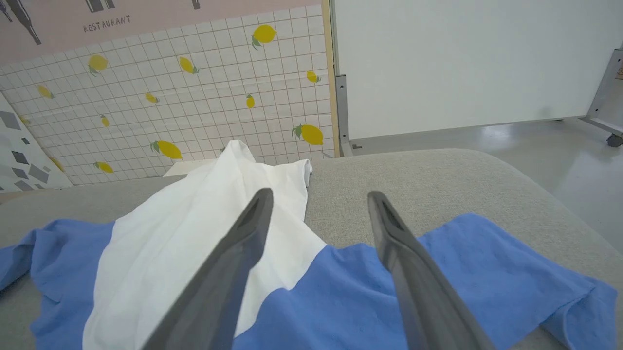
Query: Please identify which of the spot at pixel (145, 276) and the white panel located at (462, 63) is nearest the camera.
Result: the spot at pixel (145, 276)
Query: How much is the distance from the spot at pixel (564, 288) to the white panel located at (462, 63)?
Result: 95.8 centimetres
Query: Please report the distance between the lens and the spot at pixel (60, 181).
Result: 110.7 centimetres
